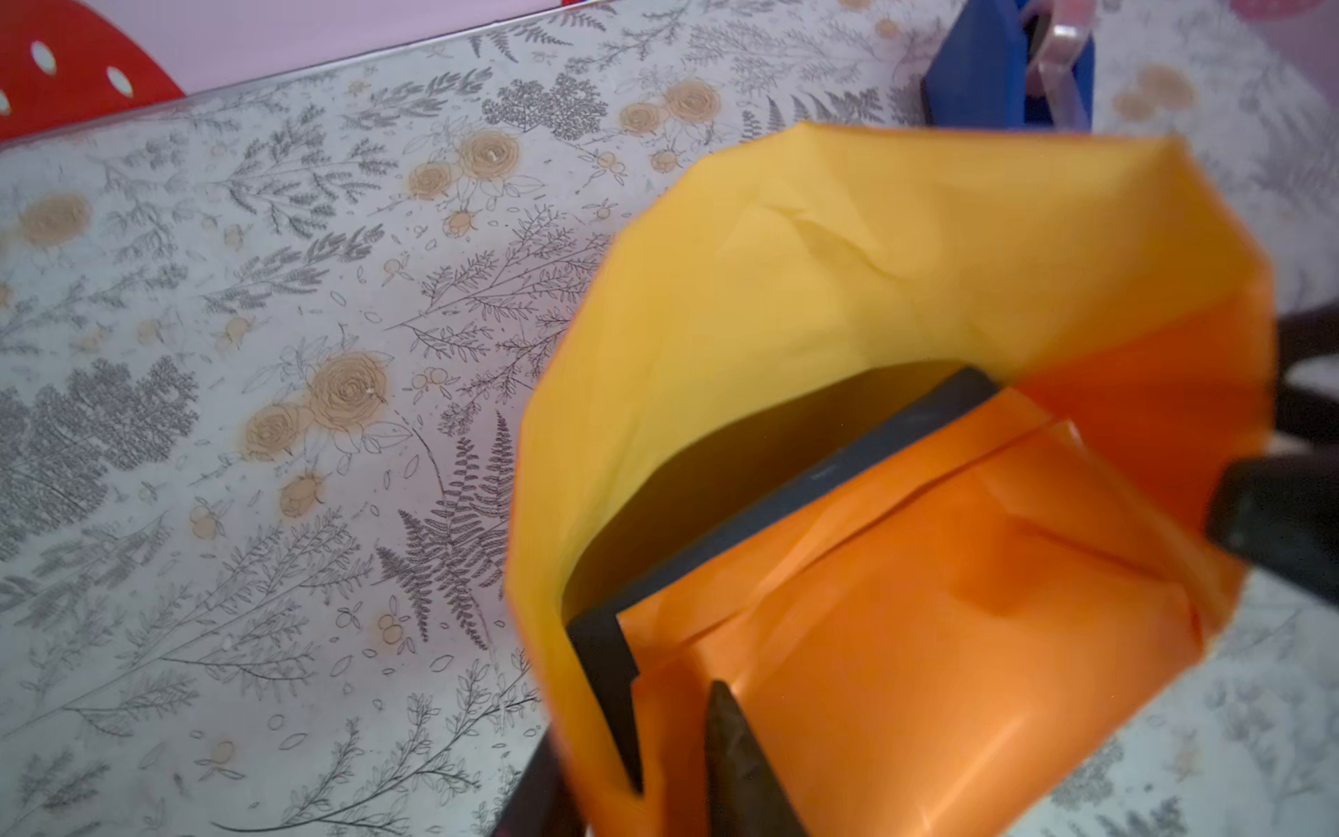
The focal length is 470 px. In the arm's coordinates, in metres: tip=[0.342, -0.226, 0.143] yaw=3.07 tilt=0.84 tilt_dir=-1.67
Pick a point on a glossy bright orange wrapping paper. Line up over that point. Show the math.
Glossy bright orange wrapping paper: at (950, 623)
Where the gripper would land: (653, 699)
Offset right in the image ≈ 0.063 m
Offset up in the image ≈ 0.014 m
Image right, in the arm's axes = (cos(yaw), sin(yaw)) = (cos(3.07), sin(3.07)) = (-0.997, 0.072)
Image up, in the arm's axes = (-sin(yaw), cos(yaw)) = (-0.072, -0.997)
Move = offset right × image right + offset up × image up = 0.063 × (-0.997, 0.072) + 0.014 × (-0.072, -0.997) = (-0.064, -0.009) m
Target = tip + move = (0.342, -0.226) + (-0.064, -0.009) = (0.278, -0.235) m
Length of the move = √((-0.064)² + (-0.009)²) = 0.065 m
Lined up before moving (within 0.02 m)? 0.065 ≥ 0.02, so no
